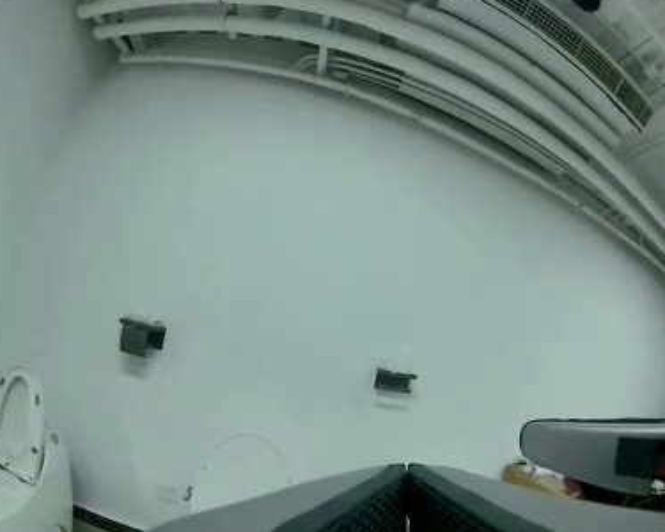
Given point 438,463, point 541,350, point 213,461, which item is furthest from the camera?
point 541,350

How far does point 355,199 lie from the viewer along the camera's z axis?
132.9 cm

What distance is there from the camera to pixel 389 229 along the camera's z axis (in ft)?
4.289

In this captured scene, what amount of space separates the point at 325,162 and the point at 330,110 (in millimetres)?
342

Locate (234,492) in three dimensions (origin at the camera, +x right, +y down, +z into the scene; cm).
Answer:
(-36.8, 70.1, 69.2)

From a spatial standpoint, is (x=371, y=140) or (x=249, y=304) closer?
(x=249, y=304)

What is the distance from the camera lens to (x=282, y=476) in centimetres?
73.3

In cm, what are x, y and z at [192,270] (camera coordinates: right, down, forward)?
(-61.1, 0.1, 118.0)

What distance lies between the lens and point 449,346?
118.8 cm

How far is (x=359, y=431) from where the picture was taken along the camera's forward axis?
105.4cm

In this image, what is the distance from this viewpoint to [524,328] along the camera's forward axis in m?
1.250

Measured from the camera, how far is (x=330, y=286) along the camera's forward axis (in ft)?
3.975

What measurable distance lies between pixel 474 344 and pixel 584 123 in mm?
1429

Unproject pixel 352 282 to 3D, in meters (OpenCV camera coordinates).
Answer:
(0.086, 0.074, 1.225)

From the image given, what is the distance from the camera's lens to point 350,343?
1157 mm

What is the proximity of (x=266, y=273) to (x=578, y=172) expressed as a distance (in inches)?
75.31

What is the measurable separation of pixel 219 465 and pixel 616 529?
1017 millimetres

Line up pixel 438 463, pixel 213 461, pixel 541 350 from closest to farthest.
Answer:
pixel 213 461 < pixel 438 463 < pixel 541 350

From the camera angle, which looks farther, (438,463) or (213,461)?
(438,463)

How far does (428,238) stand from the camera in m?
1.318

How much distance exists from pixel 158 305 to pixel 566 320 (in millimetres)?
2276

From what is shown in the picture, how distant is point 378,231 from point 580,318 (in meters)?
1.526

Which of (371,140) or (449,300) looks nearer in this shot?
(449,300)
